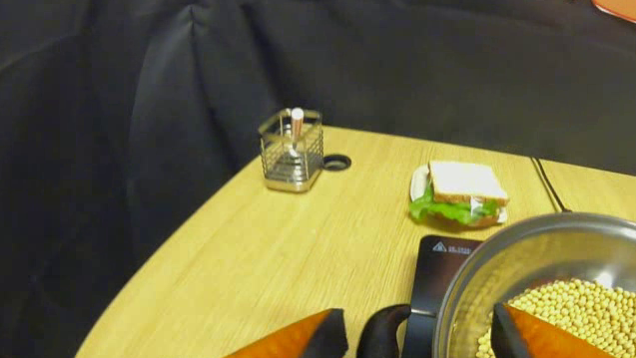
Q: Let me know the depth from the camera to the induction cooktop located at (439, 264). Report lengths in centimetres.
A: 26.6
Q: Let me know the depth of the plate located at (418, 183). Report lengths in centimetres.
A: 45.4
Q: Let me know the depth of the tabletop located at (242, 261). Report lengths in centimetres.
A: 36.7
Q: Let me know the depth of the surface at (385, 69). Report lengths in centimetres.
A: 61.6
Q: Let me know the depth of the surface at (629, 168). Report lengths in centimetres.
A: 47.3
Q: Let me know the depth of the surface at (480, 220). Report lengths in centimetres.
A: 36.3
